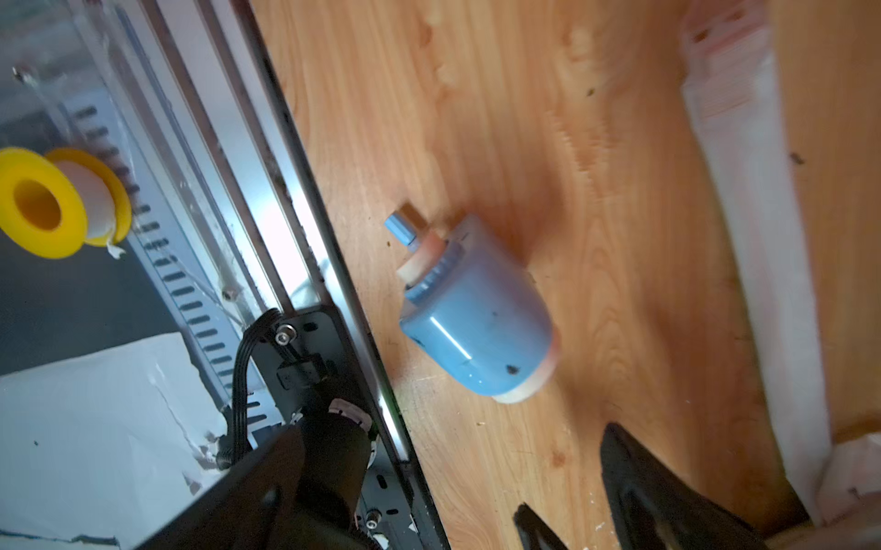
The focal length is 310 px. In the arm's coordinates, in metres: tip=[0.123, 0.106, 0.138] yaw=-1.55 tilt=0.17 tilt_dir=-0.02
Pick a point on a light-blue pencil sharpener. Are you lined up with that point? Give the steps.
Light-blue pencil sharpener: at (475, 316)
Spot straight below the gripper: (444, 362)
Gap right in the image ≈ 0.013 m
Gap up in the image ≈ 0.021 m
Image right, in the arm's axes = (cos(yaw), sin(yaw)) = (cos(-1.55), sin(-1.55)) = (0.021, -1.000)
Image up, in the arm's axes = (-sin(yaw), cos(yaw)) = (1.000, 0.021)
Move = gap right · image right + gap up · image up = 0.013 · (0.021, -1.000) + 0.021 · (1.000, 0.021) = (0.021, -0.013) m
Goal = tip + move = (0.123, 0.106) + (0.021, -0.013) = (0.144, 0.093) m
Distance to move = √(0.021² + (-0.013)²) = 0.025 m
Lined up (within 0.02 m)? 0.025 ≥ 0.02, so no
